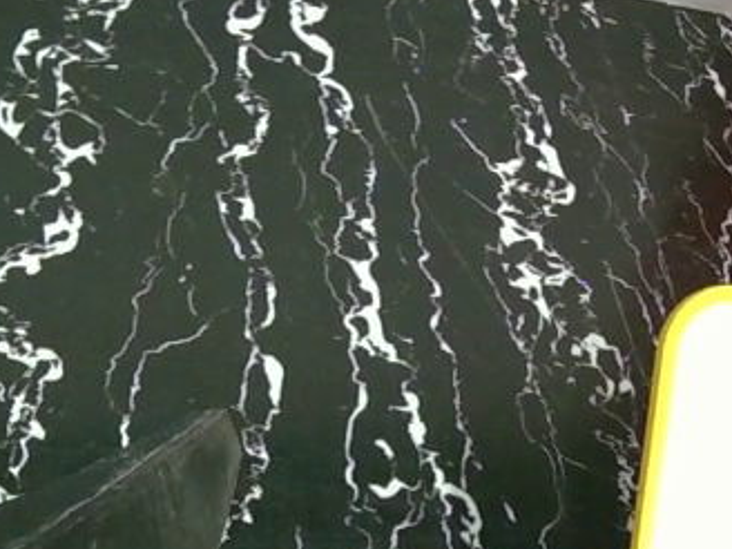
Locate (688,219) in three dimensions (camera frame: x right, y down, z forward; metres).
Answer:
(0.213, -0.037, 0.555)

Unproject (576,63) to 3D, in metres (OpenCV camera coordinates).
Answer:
(0.151, -0.150, 0.613)

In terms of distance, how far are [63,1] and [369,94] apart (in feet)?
0.591

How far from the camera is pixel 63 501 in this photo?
0.345 ft

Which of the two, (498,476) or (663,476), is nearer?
(663,476)

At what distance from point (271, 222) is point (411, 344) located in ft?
0.330

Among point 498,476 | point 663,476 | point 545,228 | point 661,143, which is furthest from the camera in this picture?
point 661,143

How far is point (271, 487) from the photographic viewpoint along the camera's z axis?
0.401 meters

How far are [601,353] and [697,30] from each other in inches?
13.06

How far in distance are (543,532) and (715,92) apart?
0.387 meters

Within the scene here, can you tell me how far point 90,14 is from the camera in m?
0.532

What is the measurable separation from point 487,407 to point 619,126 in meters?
0.249

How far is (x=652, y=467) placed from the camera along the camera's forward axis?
0.289 m

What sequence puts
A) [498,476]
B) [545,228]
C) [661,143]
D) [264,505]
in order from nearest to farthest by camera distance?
[264,505], [498,476], [545,228], [661,143]

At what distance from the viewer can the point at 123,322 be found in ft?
1.415

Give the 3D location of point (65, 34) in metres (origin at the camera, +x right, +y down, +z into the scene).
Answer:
(-0.165, -0.133, 0.520)

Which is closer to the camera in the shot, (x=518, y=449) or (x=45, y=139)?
(x=518, y=449)

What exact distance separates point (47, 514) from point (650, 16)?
2.169 ft

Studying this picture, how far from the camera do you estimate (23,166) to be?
18.34 inches

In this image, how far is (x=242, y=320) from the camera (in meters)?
0.445

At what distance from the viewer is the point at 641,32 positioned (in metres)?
0.651

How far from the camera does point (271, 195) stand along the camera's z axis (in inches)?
19.32

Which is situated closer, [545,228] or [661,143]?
[545,228]
